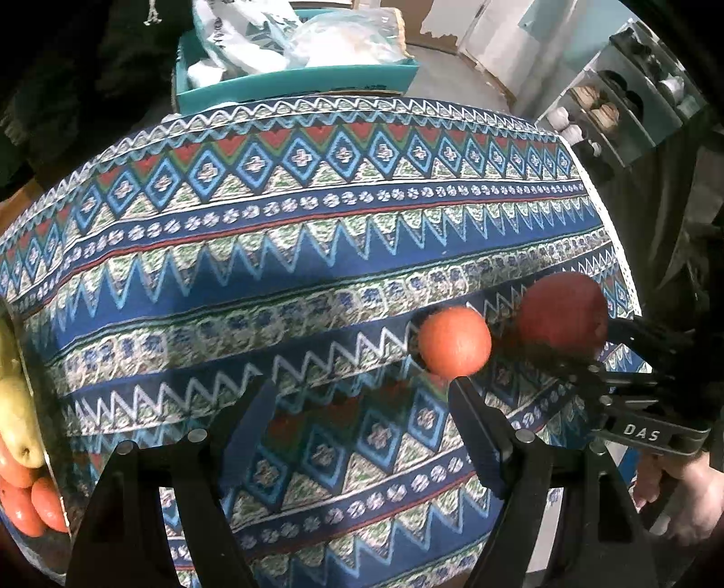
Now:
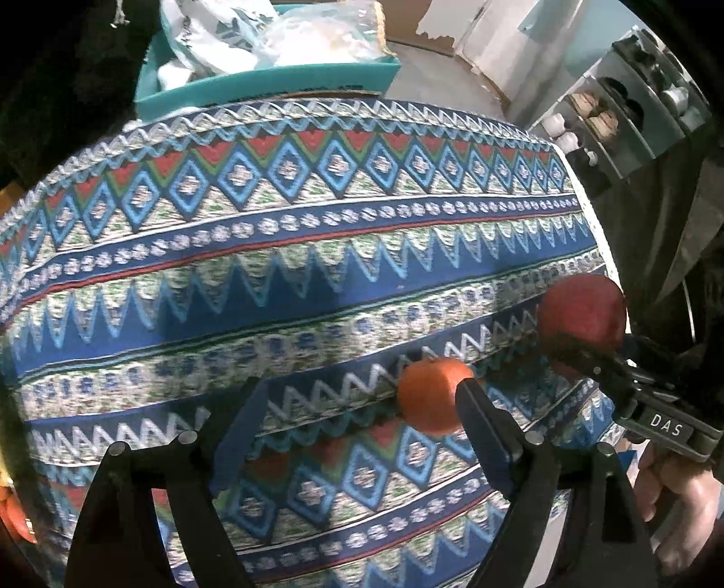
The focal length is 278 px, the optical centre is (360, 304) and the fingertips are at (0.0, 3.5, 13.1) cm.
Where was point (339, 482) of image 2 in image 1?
[352, 443]
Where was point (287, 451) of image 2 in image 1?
[300, 412]
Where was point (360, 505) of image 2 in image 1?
[374, 466]
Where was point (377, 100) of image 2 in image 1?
[397, 98]
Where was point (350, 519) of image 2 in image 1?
[362, 482]
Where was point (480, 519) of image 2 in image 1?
[478, 493]
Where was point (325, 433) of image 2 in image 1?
[340, 391]
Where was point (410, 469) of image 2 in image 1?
[421, 432]
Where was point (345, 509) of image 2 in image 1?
[358, 471]
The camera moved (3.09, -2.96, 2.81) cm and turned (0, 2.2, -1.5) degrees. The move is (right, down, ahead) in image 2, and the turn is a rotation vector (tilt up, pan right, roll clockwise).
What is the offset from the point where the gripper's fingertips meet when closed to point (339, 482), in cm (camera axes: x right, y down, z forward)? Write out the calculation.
Same point in image 1: (352, 443)
Lens distortion: too large to triangulate
Depth ≈ 13.9 cm
Right of the camera ≈ -1.2 cm
Down from the camera ≈ 10.5 cm
Offset = (right, down, depth) − fingertips = (-1.2, 10.5, 13.9) − (0.0, 3.5, 13.1) = (-1.2, 7.0, 0.8) cm
Would closing now pinch that exact spot? no
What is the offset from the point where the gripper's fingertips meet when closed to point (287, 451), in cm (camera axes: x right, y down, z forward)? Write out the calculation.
Same point in image 1: (300, 412)
Lens distortion: too large to triangulate
Depth ≈ 13.8 cm
Right of the camera ≈ -4.1 cm
Down from the camera ≈ 8.3 cm
Offset = (right, down, depth) − fingertips = (-4.1, 8.3, 13.8) − (0.0, 3.5, 13.1) = (-4.1, 4.8, 0.7) cm
Would closing now pinch that exact spot? no
